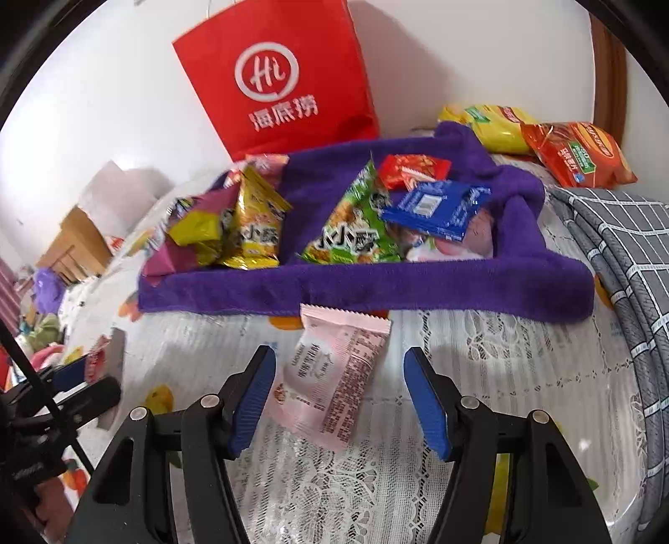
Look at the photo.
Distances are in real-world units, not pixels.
distance from the spot at (x=389, y=296) to the spot at (x=331, y=496)	11 centimetres
the spot at (x=389, y=296) distance from viewpoint	14 centimetres
the spot at (x=432, y=245) distance from lens	15 centimetres
est. distance the spot at (x=196, y=216) to the spot at (x=357, y=315)	14 centimetres
the spot at (x=196, y=216) camera depth	17 centimetres
estimated depth of the spot at (x=330, y=147)	28 centimetres
depth at the spot at (x=241, y=126)	30 centimetres
the spot at (x=357, y=315) distance from viewpoint	15 centimetres
